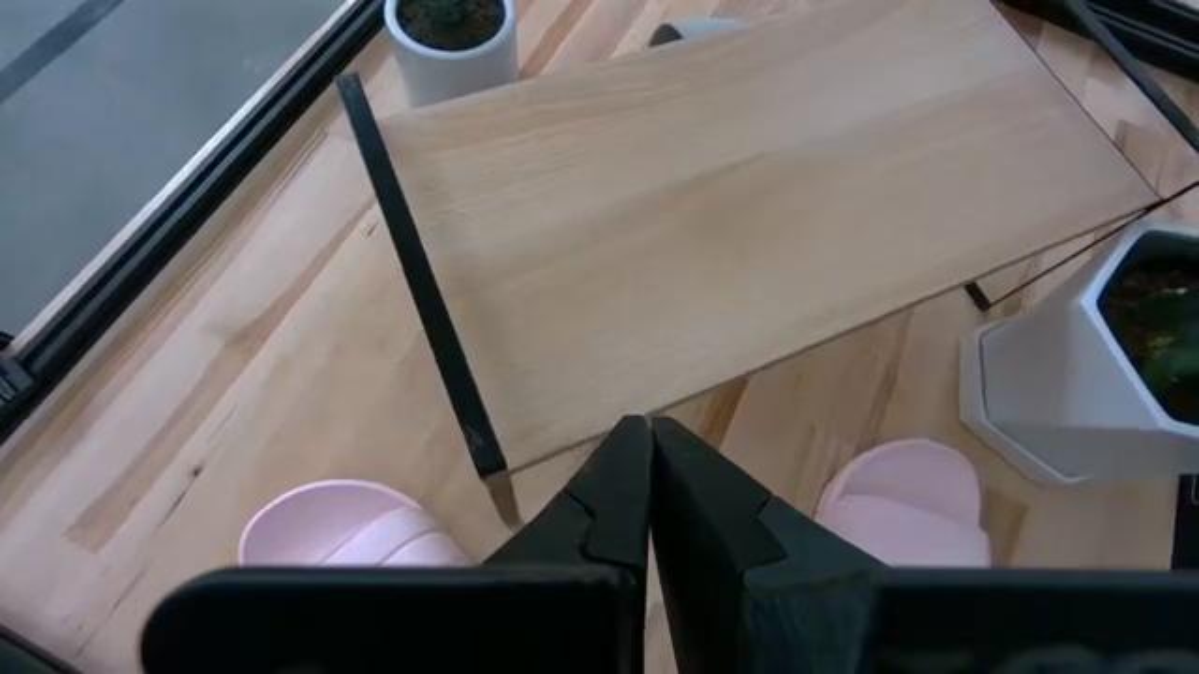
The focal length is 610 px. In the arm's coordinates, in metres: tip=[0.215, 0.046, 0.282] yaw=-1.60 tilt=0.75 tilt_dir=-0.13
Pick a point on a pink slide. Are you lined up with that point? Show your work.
Pink slide: at (902, 498)
Where the gripper would land if lowered vertically: (578, 553)
Gap right in the image ≈ 0.210 m
Gap up in the image ≈ 0.032 m
Image right, in the arm's axes = (cos(yaw), sin(yaw)) = (cos(-1.60), sin(-1.60)) = (-0.029, -1.000)
Image up, in the arm's axes = (-sin(yaw), cos(yaw)) = (1.000, -0.029)
Move = gap right * image right + gap up * image up = 0.210 * (-0.029, -1.000) + 0.032 * (1.000, -0.029) = (0.026, -0.211) m
Target = tip + move = (0.215, 0.046) + (0.026, -0.211) = (0.241, -0.165) m
Distance to move = sqrt(0.026^2 + (-0.211)^2) = 0.213 m
Lined up (within 0.02 m)? 0.213 >= 0.02, so no
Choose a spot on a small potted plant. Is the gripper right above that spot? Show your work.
Small potted plant: at (452, 34)
Where the gripper would land if lowered vertically: (578, 553)
Gap right in the image ≈ -0.100 m
Gap up in the image ≈ 0.346 m
Image right, in the arm's axes = (cos(yaw), sin(yaw)) = (cos(-1.60), sin(-1.60)) = (-0.029, -1.000)
Image up, in the arm's axes = (-sin(yaw), cos(yaw)) = (1.000, -0.029)
Move = gap right * image right + gap up * image up = -0.100 * (-0.029, -1.000) + 0.346 * (1.000, -0.029) = (0.349, 0.090) m
Target = tip + move = (0.215, 0.046) + (0.349, 0.090) = (0.564, 0.136) m
Distance to move = sqrt(0.349^2 + 0.090^2) = 0.360 m
Lined up (within 0.02 m)? 0.360 >= 0.02, so no
